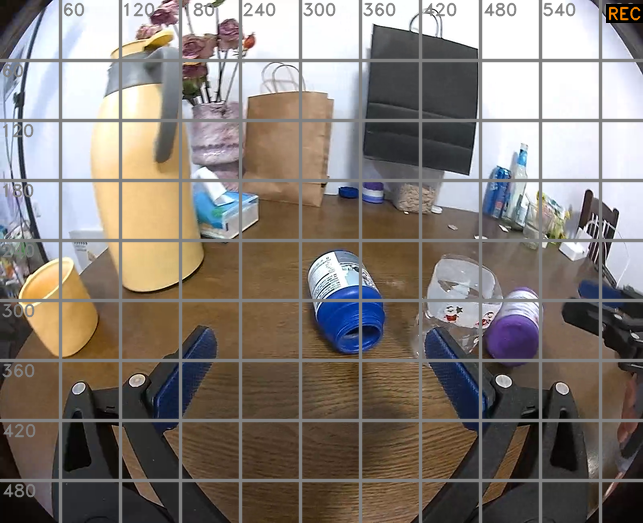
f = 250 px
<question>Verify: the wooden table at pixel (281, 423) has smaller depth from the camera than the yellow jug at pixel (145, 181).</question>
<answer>yes</answer>
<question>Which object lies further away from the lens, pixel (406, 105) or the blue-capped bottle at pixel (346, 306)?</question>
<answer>Of pixel (406, 105) and the blue-capped bottle at pixel (346, 306), the one farther from the camera is pixel (406, 105).</answer>
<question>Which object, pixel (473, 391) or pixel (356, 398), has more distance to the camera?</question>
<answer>Of pixel (473, 391) and pixel (356, 398), the more distant from the viewpoint is pixel (356, 398).</answer>
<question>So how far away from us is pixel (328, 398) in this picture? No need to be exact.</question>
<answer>Pixel (328, 398) is at a depth of 177 millimetres.</answer>
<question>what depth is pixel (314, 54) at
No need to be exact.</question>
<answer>The distance between the camera and pixel (314, 54) comes out to 457 millimetres.</answer>
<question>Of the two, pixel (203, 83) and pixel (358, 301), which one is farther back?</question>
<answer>Depth comparison of pixel (203, 83) and pixel (358, 301): the farther is pixel (203, 83).</answer>
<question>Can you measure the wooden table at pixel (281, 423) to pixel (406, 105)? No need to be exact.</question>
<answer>Going straight from the wooden table at pixel (281, 423) to pixel (406, 105) covers 551 millimetres.</answer>
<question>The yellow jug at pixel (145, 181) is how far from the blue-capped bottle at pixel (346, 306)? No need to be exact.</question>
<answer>The real-world distance between the blue-capped bottle at pixel (346, 306) and the yellow jug at pixel (145, 181) is approximately 235 millimetres.</answer>
